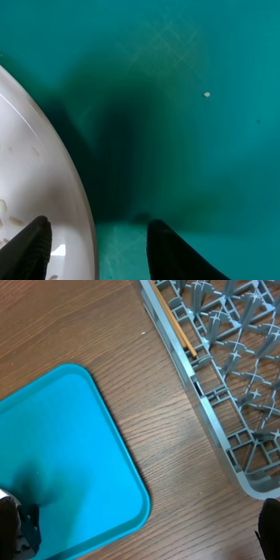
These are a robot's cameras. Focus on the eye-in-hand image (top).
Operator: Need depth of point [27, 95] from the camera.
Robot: 9.4 cm.
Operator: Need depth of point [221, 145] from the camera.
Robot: 10.7 cm.
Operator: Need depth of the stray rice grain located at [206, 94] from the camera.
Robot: 10.3 cm.
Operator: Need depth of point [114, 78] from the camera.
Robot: 10.0 cm.
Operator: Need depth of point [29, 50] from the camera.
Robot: 9.6 cm.
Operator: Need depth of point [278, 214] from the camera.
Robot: 11.3 cm.
